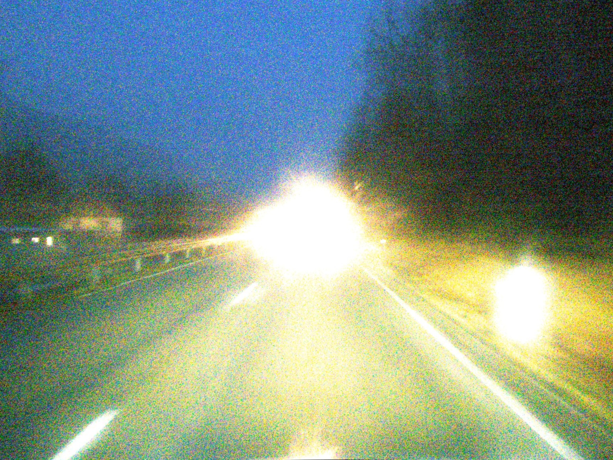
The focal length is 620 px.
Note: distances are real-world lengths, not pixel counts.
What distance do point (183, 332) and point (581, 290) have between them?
616 cm

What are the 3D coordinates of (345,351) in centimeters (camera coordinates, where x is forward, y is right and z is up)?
(760, 49, -143)

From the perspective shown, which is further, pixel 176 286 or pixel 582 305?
pixel 176 286

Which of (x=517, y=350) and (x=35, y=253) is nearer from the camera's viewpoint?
(x=517, y=350)

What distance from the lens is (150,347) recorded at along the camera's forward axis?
7.92m

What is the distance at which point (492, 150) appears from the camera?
2423cm

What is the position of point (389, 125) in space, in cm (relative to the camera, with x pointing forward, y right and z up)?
(4323, 581, 700)

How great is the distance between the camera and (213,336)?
28.4ft

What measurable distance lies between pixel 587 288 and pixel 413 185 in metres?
34.9

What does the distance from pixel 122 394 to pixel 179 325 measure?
389 cm

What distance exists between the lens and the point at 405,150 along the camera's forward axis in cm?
4319

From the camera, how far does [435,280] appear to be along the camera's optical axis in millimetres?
16568

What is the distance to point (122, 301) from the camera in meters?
12.6

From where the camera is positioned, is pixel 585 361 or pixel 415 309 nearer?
pixel 585 361

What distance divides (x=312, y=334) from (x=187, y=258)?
19.2 metres

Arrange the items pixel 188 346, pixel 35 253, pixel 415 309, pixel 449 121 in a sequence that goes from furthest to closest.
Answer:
1. pixel 35 253
2. pixel 449 121
3. pixel 415 309
4. pixel 188 346

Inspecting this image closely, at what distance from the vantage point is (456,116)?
81.2 ft

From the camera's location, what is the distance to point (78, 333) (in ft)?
29.1

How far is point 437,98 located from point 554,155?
329 inches

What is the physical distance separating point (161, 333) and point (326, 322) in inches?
102

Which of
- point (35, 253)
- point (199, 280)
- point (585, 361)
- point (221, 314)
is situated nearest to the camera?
point (585, 361)

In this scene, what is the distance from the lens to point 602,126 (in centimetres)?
1538

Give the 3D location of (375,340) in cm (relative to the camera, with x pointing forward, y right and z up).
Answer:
(838, 94, -143)
